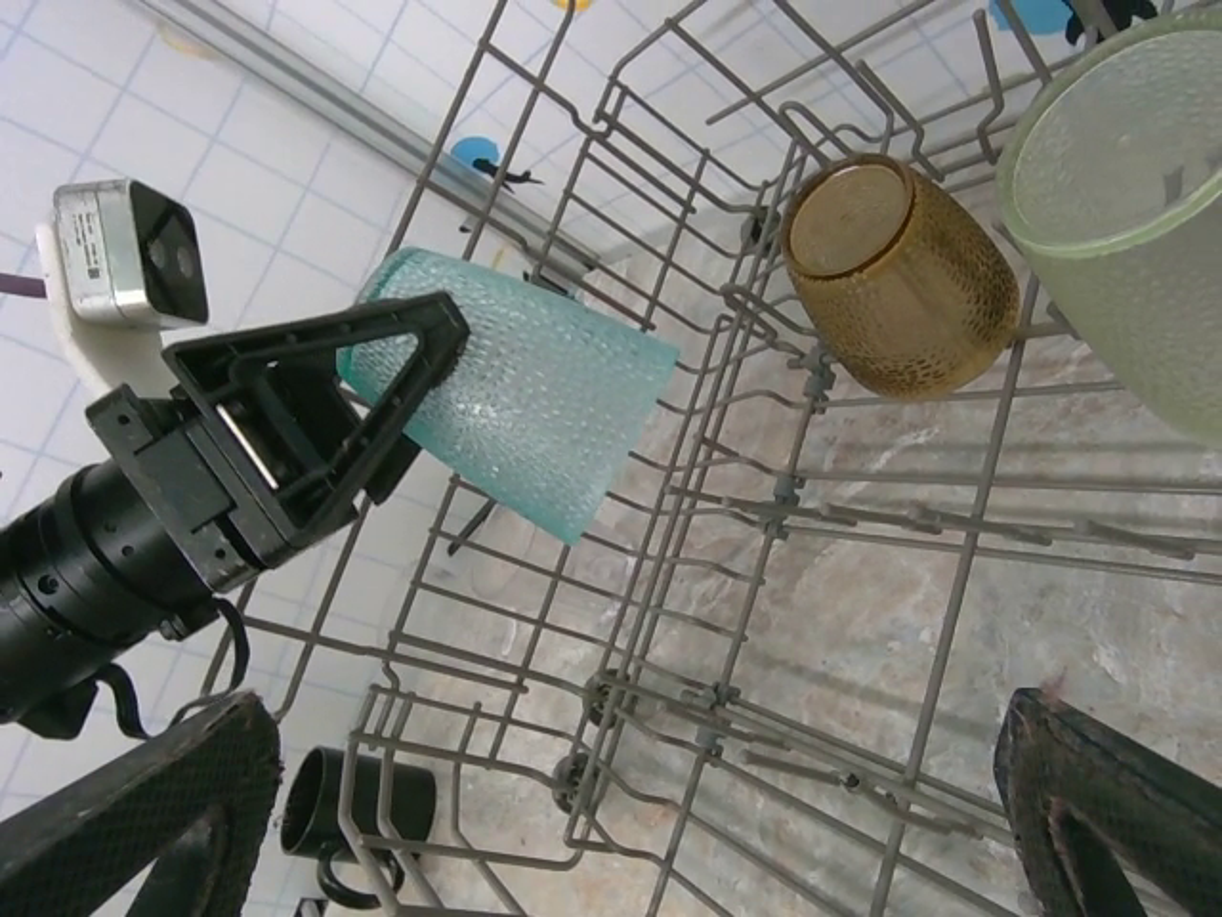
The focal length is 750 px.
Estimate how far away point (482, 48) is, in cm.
40.1
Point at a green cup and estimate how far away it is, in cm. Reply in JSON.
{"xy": [1127, 213], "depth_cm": 16.1}
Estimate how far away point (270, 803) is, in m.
0.095
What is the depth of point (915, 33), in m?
0.439
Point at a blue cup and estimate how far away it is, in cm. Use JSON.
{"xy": [520, 409], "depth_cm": 22.9}
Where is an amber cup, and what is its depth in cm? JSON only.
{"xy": [898, 268], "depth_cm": 24.6}
